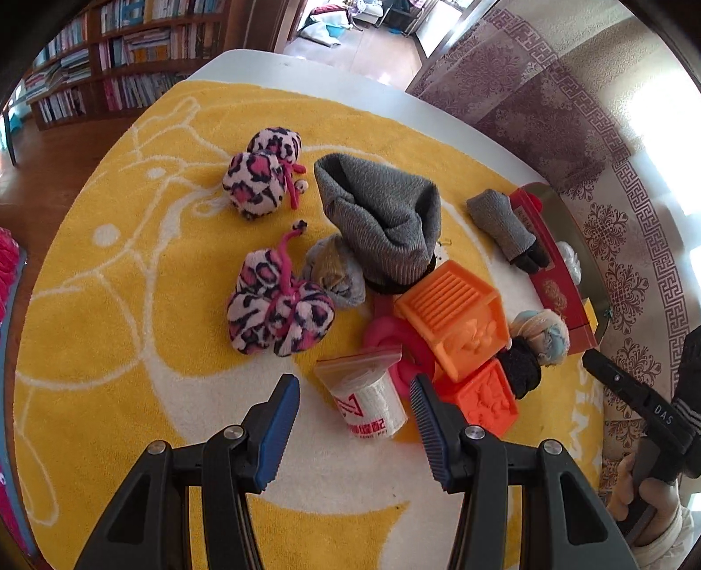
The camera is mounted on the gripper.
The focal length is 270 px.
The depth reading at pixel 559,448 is 6 cm.
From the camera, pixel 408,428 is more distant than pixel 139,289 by 3 cm.
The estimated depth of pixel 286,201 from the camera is 22 cm.
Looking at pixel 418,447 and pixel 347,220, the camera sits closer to pixel 347,220.
